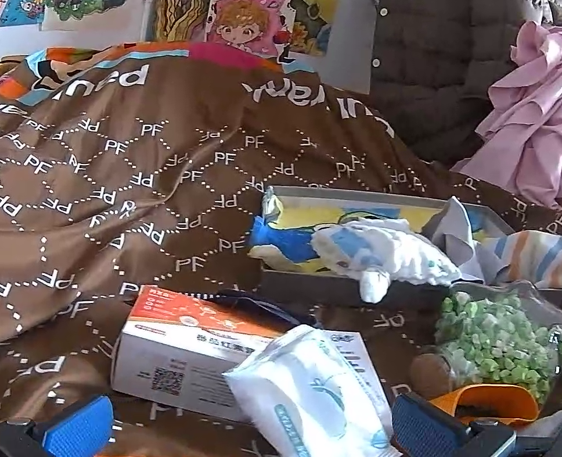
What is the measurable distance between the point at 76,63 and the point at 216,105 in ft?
1.691

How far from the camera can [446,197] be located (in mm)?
705

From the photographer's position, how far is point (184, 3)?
112.4 centimetres

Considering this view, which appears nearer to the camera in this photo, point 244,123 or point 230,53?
point 244,123

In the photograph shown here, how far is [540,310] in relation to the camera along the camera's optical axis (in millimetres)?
363

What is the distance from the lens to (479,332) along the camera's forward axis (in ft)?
1.122

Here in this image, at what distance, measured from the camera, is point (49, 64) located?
3.040ft

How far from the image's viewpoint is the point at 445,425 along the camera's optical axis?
10.3cm

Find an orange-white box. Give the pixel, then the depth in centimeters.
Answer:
(178, 350), 24.8 centimeters

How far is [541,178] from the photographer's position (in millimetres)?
620

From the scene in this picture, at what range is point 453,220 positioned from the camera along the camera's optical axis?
43.8cm

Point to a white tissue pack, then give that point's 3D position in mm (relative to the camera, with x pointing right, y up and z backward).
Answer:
[316, 414], at (20, -101, -222)

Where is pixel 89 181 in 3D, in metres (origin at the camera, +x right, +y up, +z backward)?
(-0.251, 0.069, -0.535)

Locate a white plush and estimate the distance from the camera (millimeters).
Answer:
(386,254), 391 millimeters

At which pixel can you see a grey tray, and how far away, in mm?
(306, 286), 421 mm

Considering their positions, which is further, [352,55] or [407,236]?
[352,55]

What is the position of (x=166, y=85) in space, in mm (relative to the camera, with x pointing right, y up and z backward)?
(-205, 270, -756)

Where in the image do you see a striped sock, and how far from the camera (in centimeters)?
(544, 254), 44.1 centimeters

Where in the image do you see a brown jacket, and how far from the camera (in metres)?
(450, 35), 0.885 metres

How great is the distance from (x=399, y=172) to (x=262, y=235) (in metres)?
0.385

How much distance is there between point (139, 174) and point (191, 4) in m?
0.786

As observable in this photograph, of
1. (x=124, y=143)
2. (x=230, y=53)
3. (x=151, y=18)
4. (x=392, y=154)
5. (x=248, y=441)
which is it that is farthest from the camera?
(x=151, y=18)

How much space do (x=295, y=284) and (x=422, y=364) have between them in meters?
0.149
